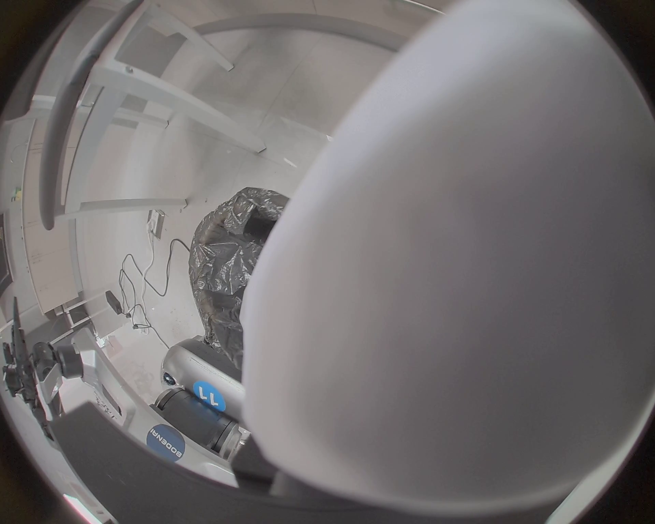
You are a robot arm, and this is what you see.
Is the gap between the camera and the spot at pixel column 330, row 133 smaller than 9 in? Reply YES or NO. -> NO
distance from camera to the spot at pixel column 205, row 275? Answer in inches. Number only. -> 8.9
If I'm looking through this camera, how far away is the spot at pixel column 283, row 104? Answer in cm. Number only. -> 36.9
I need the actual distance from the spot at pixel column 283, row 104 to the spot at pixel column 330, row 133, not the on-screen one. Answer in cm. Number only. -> 16.2
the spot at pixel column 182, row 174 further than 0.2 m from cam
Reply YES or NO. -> YES
